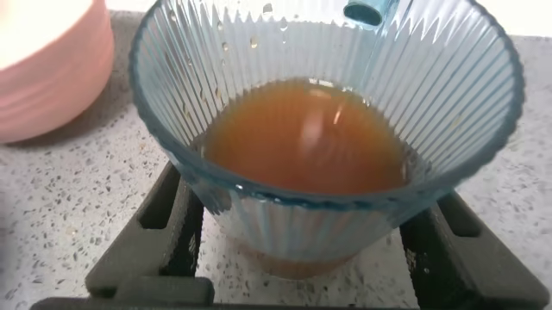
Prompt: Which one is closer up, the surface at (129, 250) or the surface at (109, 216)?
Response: The surface at (129, 250)

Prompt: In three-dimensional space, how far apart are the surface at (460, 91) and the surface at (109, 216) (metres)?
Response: 0.180 meters

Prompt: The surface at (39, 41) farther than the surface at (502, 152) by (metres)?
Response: 0.036 meters

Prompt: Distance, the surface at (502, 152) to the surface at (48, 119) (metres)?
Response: 0.283 meters

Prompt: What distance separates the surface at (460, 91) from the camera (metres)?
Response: 0.088 meters

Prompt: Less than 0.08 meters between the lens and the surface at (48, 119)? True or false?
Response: False

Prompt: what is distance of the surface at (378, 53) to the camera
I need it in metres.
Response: 0.117 meters

